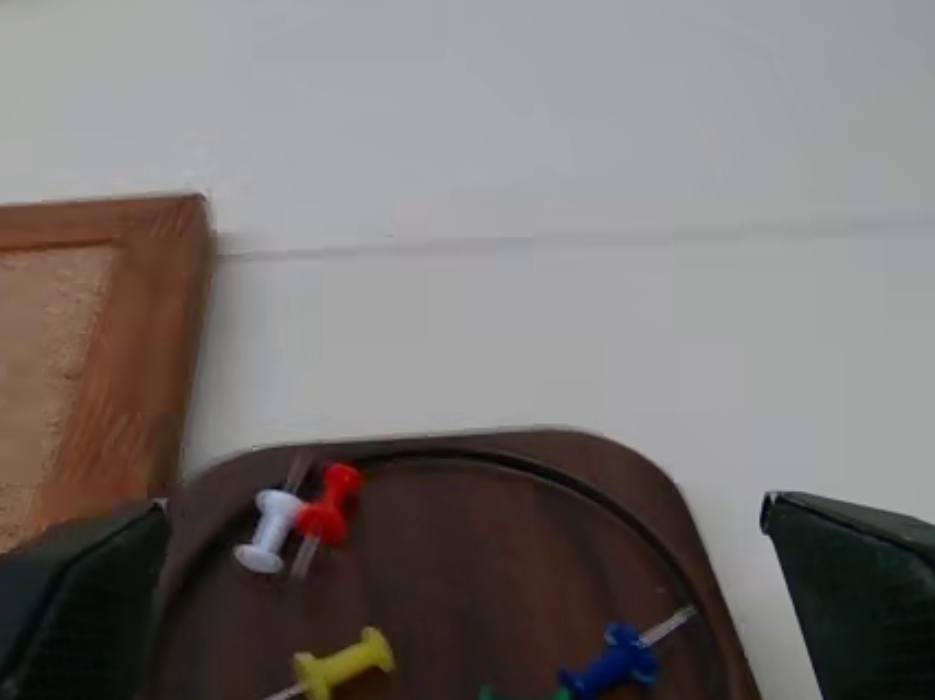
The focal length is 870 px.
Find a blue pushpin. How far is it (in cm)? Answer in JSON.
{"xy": [628, 661], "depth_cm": 13.1}
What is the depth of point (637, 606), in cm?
13.9
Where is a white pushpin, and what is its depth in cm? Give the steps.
Pixel: (257, 556)
Endpoints: (253, 572), (282, 489)
Apparent size = √((282 − 253)² + (572 − 489)²) = 88 px
True size ≈ 1.5 cm
Distance from the camera = focal length × true size / apparent size = 870 × 1.5 / 88 = 14.8 cm
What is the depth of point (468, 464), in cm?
16.0
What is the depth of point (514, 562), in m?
0.146
